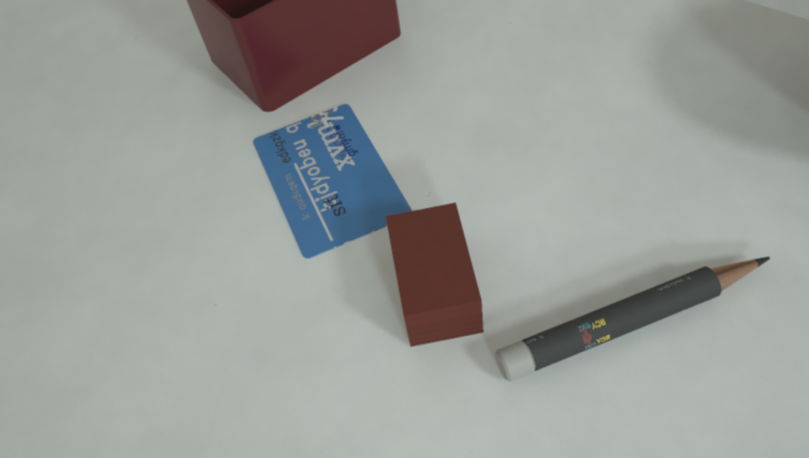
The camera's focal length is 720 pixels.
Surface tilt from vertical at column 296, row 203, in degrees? 90
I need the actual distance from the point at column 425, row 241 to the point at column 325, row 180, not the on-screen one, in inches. 3
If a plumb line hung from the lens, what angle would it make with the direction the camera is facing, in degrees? 38
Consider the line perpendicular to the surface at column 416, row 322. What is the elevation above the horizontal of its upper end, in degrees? 0
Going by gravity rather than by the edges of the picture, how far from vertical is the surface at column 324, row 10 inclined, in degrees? 0
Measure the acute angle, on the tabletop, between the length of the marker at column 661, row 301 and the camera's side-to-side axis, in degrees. 21
